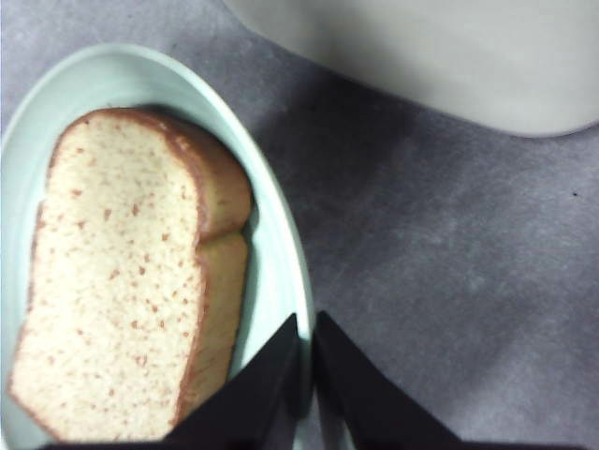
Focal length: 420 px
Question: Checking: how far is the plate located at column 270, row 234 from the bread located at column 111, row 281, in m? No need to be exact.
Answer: 0.06

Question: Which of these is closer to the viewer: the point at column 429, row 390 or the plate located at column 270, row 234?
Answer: plate located at column 270, row 234

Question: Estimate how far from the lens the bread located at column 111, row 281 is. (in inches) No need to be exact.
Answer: 6

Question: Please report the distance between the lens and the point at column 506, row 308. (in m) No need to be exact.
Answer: 0.20

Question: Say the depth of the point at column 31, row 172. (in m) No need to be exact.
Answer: 0.17

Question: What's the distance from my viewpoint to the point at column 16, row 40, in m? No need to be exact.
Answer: 0.45

